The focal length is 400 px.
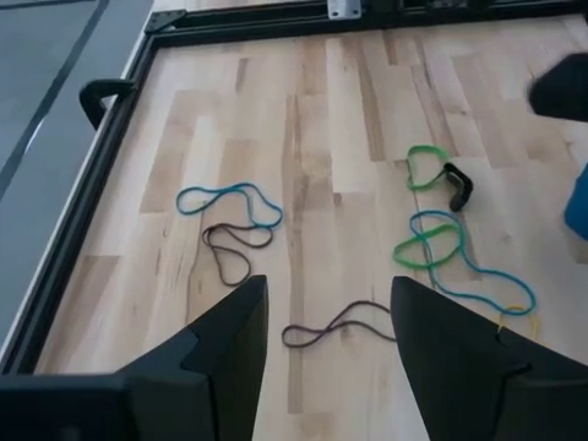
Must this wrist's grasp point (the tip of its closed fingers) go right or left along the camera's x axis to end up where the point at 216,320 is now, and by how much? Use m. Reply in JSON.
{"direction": "left", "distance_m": 0.026}

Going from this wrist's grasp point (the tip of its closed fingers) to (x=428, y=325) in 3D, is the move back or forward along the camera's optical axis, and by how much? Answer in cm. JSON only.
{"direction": "back", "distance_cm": 2.7}

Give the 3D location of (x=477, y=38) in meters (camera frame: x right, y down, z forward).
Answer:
(0.268, -0.267, 0.579)

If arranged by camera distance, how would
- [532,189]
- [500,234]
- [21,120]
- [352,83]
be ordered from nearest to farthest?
[500,234] < [532,189] < [352,83] < [21,120]

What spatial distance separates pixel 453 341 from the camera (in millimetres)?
72

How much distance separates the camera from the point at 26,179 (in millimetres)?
1814

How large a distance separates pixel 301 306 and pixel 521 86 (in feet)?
1.341

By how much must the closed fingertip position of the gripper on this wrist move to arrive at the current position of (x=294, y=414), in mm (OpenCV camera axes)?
(-10, 133, 200)

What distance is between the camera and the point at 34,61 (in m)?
2.380

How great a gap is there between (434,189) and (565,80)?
18.1 cm

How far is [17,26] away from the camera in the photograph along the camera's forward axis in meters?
2.668

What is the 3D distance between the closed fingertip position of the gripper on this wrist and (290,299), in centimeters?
26.4

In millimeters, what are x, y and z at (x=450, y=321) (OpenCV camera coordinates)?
(30, 20, 77)

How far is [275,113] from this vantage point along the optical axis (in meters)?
0.524

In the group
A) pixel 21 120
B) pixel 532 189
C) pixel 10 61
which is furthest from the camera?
pixel 10 61

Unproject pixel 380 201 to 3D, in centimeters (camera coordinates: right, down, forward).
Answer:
(9.2, -2.0, 42.3)

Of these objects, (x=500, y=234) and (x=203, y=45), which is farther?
(x=203, y=45)

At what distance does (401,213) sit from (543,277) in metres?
0.141

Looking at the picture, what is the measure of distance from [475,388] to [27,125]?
247.4cm

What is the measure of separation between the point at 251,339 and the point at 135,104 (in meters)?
0.560

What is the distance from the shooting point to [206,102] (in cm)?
55.2

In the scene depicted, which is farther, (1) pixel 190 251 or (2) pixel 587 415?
(1) pixel 190 251

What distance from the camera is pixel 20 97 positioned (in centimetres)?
218.4

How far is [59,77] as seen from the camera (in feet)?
7.495

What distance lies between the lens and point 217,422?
6.1 centimetres

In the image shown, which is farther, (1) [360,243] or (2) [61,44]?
(2) [61,44]

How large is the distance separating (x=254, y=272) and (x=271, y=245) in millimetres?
34
